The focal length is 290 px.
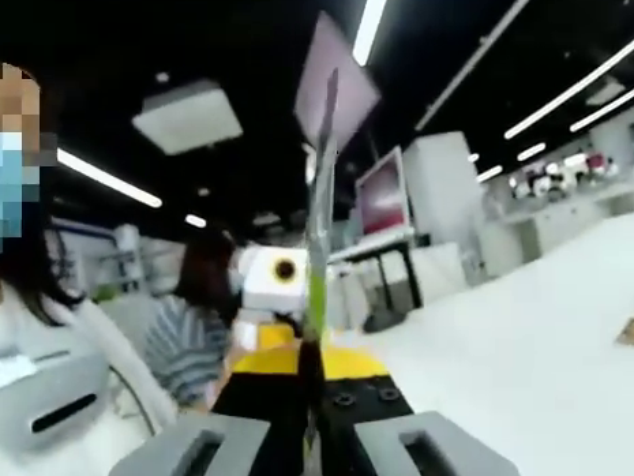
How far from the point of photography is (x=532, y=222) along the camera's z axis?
273.7cm

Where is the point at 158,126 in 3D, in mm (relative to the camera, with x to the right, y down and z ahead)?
(-1610, -1111, 2470)

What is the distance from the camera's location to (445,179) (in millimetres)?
4398

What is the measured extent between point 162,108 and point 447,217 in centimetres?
416.1

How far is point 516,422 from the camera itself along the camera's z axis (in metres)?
0.155

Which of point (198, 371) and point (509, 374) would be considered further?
point (198, 371)

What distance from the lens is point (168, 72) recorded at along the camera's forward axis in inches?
82.06

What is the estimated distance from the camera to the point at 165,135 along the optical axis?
2674mm

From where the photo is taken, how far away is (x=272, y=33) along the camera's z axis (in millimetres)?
1988

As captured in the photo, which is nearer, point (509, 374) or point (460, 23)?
point (509, 374)

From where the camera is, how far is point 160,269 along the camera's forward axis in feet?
15.776

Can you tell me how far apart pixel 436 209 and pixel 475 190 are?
83.7 cm

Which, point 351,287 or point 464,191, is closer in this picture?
point 351,287

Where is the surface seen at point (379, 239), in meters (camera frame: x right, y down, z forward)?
(0.169, 0.005, 0.770)

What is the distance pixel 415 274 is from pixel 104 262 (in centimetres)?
515.7

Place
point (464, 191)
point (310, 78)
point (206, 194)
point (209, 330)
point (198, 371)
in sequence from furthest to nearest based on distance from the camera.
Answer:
1. point (206, 194)
2. point (464, 191)
3. point (310, 78)
4. point (209, 330)
5. point (198, 371)

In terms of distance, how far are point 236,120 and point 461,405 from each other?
10.041 ft

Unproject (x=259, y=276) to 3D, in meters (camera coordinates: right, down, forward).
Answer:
(-0.054, 0.037, 0.270)

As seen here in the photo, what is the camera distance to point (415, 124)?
4.325 meters

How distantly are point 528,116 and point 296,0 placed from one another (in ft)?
14.520

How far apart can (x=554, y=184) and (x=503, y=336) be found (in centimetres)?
511.3

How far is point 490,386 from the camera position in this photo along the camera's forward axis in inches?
8.87

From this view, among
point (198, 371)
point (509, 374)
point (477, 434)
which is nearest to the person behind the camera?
point (477, 434)
